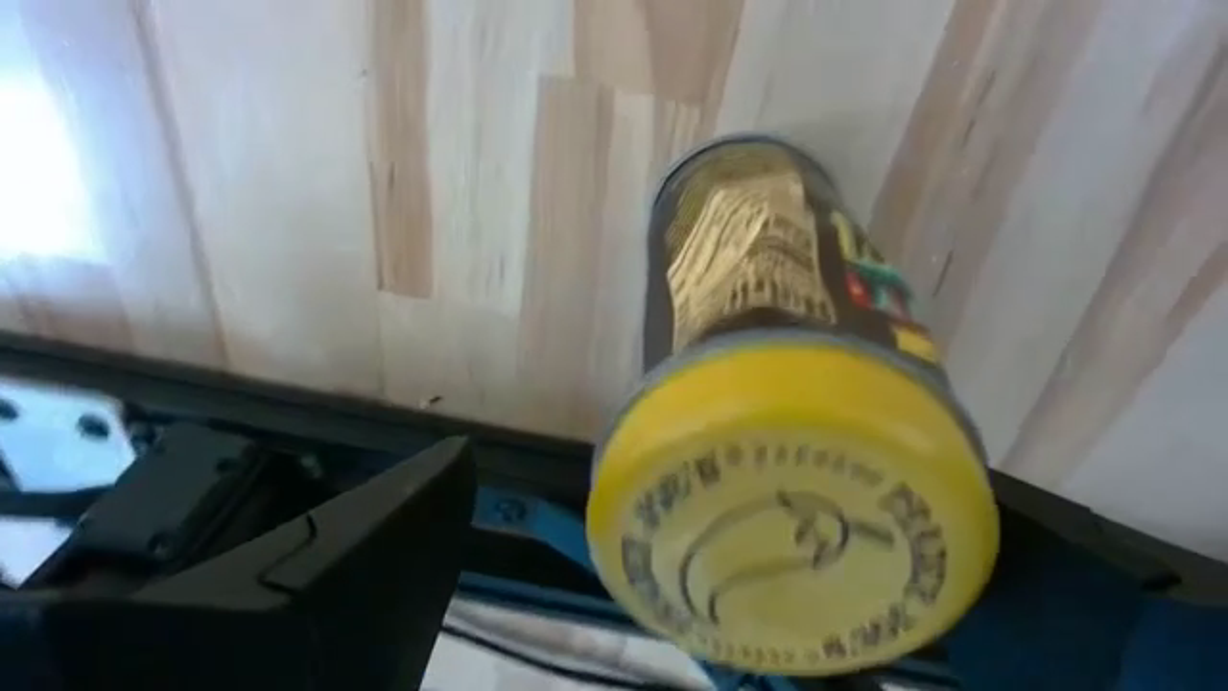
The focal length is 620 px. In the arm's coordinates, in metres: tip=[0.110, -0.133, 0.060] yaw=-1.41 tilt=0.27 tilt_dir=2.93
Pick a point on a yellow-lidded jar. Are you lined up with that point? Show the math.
Yellow-lidded jar: pixel (795, 515)
Spot straight below the gripper: (676, 459)
Offset right in the picture ≈ 0.013 m
Offset up in the picture ≈ 0.024 m, after correcting for the viewing angle (in raw pixels, the point is below the landing spot)
Picture right, in the arm's axes = (cos(yaw), sin(yaw)) = (cos(-1.41), sin(-1.41)) = (0.160, -0.987)
Picture up, in the arm's axes = (-sin(yaw), cos(yaw)) = (0.987, 0.160)
Move = offset right * picture right + offset up * picture up = 0.013 * (0.160, -0.987) + 0.024 * (0.987, 0.160) = (0.026, -0.009) m
Target = tip + move = (0.110, -0.133) + (0.026, -0.009) = (0.136, -0.142) m
Distance to move = sqrt(0.026^2 + (-0.009)^2) = 0.028 m
Lined up (within 0.02 m)? 0.028 >= 0.02, so no
